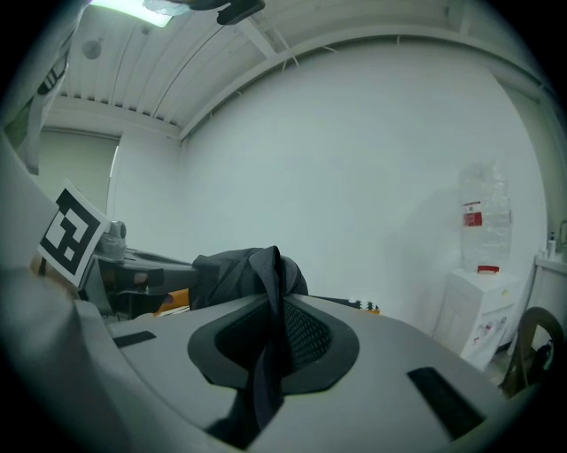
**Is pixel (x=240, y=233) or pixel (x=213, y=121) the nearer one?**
Pixel (x=240, y=233).

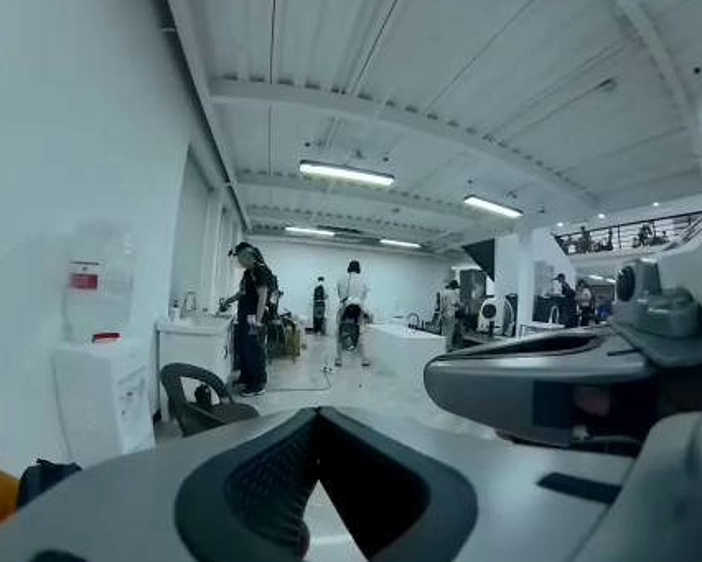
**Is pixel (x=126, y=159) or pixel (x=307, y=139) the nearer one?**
Pixel (x=126, y=159).

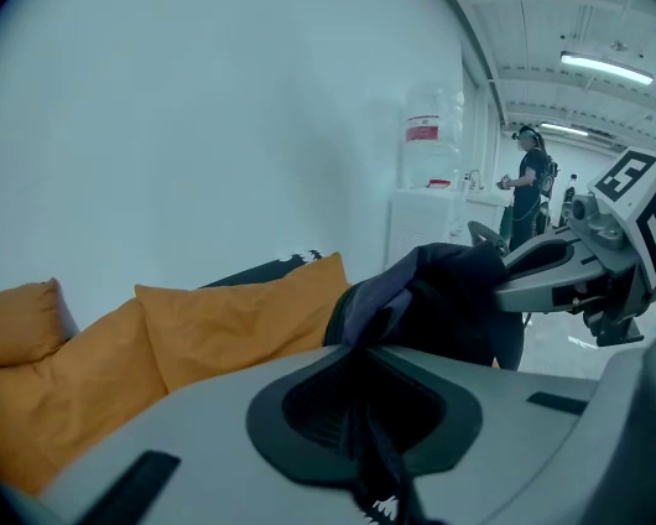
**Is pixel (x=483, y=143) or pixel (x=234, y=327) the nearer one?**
Pixel (x=234, y=327).

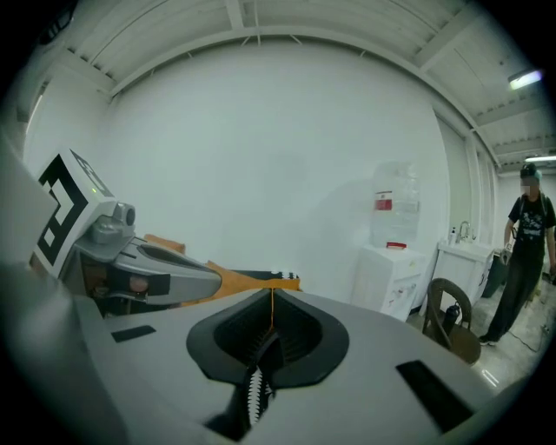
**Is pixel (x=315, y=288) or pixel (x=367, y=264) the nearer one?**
Pixel (x=367, y=264).

